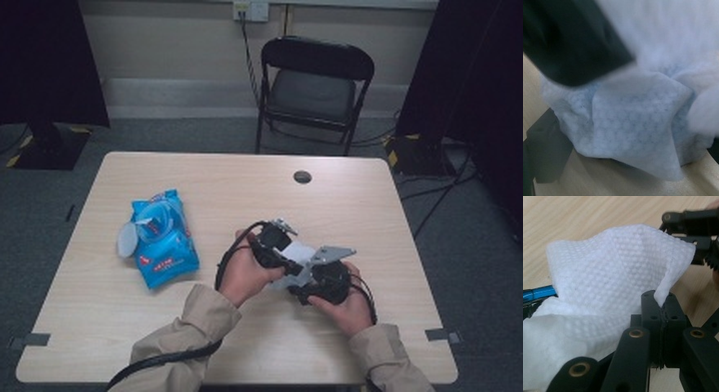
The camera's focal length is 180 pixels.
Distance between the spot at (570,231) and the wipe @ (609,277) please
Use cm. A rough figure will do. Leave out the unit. 10
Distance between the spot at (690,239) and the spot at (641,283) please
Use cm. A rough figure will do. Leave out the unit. 5
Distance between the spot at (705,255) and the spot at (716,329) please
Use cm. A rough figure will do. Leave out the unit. 5
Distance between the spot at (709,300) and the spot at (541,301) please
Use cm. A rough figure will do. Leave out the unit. 17
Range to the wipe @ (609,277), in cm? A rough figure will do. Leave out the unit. 11
